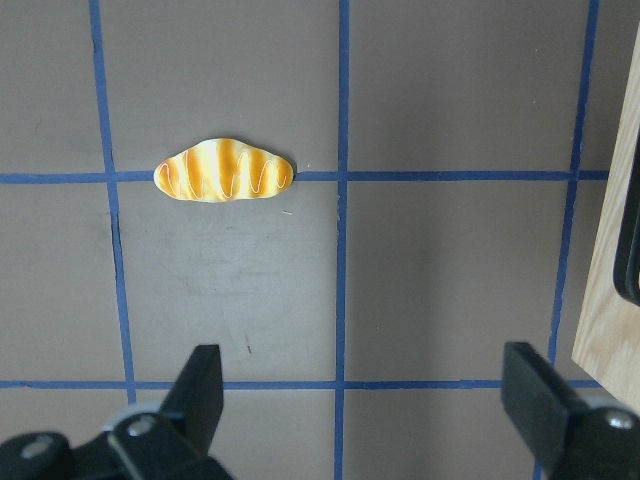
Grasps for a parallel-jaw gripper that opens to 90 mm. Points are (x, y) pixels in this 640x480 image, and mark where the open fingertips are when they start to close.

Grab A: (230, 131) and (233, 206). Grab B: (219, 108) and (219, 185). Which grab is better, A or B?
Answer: A

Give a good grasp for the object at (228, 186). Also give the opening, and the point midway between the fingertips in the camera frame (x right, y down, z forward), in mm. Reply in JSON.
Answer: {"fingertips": [[223, 127], [228, 209]], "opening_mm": 83, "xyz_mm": [-104, -70, 475]}

